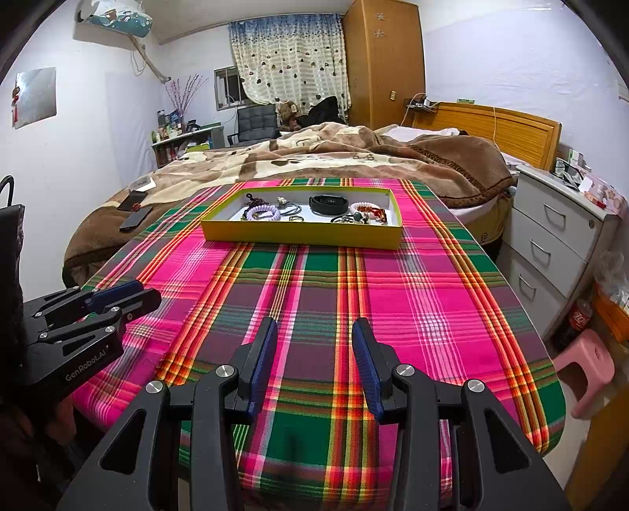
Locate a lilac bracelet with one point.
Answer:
[262, 214]

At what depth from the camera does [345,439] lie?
12.1 cm

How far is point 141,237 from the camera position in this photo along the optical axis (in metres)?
0.378

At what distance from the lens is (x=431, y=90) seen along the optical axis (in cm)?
153.8

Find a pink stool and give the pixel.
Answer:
(590, 370)

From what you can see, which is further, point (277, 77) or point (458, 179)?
point (277, 77)

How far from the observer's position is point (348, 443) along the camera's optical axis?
118 millimetres

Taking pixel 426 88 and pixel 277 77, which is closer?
pixel 426 88

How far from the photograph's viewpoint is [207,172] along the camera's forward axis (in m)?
0.948

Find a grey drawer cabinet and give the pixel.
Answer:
(558, 244)

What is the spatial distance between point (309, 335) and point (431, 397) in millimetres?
141

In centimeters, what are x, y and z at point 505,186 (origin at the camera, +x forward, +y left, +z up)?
(64.5, -70.6, 28.4)

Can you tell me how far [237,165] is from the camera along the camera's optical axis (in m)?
0.994

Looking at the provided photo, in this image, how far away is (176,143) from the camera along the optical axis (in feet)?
6.983

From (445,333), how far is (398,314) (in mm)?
47

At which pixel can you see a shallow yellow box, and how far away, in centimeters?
(300, 234), 30.6 centimeters

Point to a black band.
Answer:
(328, 204)

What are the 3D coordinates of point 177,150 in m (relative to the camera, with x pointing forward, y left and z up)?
(2.164, 1.506, 1.251)

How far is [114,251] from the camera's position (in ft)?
1.841

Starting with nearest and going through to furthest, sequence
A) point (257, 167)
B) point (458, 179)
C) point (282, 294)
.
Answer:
1. point (282, 294)
2. point (458, 179)
3. point (257, 167)

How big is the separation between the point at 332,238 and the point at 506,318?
0.227 meters

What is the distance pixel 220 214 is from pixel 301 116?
94.33 inches

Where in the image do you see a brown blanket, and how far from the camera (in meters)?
(354,157), 1.067 meters
